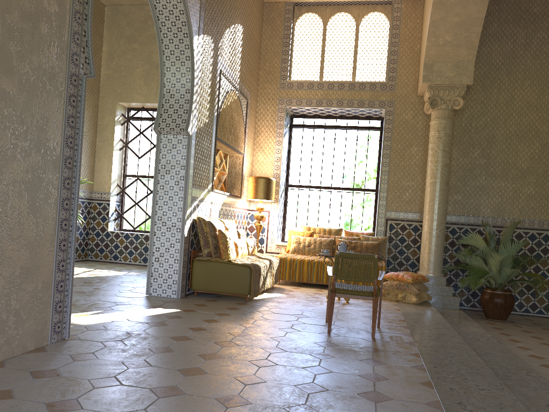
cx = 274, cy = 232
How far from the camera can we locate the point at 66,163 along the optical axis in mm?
5398

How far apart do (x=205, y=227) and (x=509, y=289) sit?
7.48 metres

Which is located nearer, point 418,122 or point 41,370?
point 41,370

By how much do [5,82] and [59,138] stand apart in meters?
0.90

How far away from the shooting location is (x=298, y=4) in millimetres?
13771

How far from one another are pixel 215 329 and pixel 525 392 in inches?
155

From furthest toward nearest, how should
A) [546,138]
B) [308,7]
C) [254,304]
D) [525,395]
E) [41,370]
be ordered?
[308,7] > [546,138] > [254,304] > [525,395] > [41,370]

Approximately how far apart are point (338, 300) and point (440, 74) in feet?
20.6

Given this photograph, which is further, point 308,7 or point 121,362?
point 308,7

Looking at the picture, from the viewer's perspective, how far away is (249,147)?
43.7 ft

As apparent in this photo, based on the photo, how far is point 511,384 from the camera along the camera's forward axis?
575 cm

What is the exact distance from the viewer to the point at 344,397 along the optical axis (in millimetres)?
4326

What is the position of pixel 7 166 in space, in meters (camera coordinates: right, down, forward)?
(-2.55, -0.63, 4.53)

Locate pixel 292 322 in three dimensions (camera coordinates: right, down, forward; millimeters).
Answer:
(288, 1436, 7610)

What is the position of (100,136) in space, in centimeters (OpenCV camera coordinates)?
(-543, -299, 1482)

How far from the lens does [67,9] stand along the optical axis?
5.22 metres

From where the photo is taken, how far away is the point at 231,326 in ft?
22.9

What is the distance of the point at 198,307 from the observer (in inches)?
326

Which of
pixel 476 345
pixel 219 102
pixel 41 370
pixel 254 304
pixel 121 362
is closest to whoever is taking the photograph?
pixel 41 370

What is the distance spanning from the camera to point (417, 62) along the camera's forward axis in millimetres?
13007

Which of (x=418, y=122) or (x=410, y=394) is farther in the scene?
(x=418, y=122)

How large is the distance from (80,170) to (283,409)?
11.9 ft

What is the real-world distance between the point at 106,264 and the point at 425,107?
10.1 m
